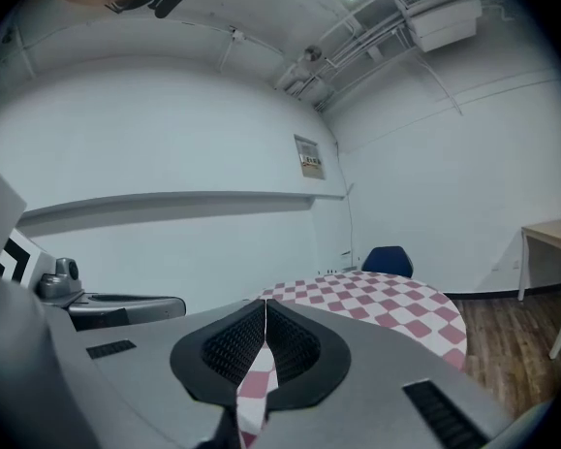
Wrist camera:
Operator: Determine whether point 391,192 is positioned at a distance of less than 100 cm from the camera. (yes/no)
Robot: No
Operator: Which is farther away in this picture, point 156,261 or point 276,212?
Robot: Point 276,212
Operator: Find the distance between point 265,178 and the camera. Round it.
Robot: 119 cm
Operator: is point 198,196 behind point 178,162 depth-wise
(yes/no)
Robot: Yes
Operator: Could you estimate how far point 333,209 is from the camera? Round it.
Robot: 182 cm
